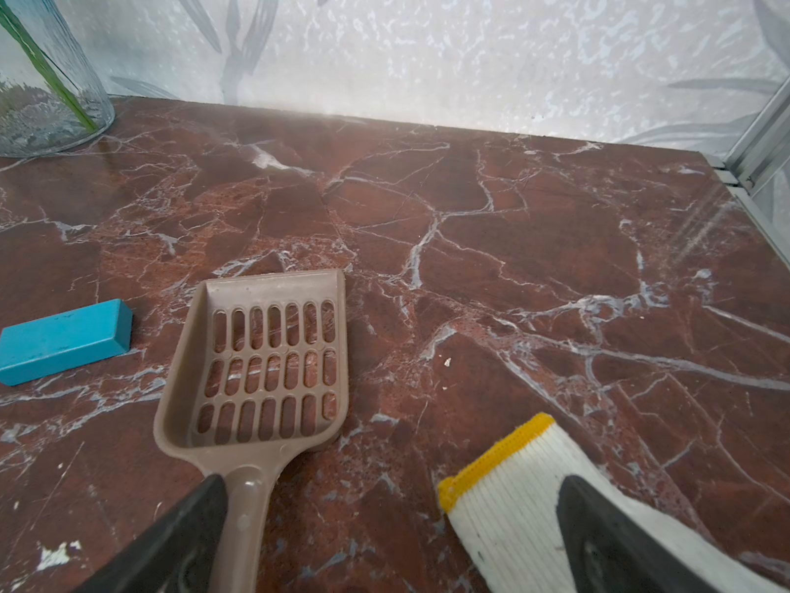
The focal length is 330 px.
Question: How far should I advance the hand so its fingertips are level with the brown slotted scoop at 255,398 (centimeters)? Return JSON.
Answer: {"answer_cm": 7.6}

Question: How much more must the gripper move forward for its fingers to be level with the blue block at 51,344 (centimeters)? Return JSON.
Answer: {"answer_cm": 9.0}

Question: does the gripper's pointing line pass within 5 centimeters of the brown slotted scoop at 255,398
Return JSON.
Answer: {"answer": false}

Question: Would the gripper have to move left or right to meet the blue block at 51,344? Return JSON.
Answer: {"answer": "left"}

